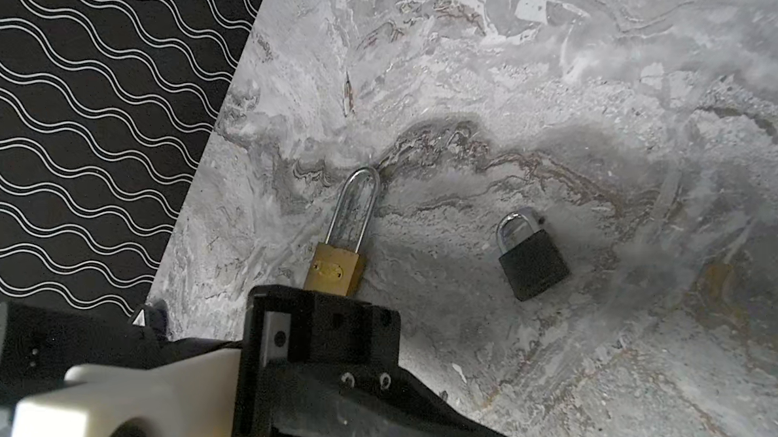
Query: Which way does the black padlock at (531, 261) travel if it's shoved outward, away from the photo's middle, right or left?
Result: right
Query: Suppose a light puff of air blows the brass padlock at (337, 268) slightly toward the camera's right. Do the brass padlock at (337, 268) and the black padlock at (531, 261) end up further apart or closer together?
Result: closer together
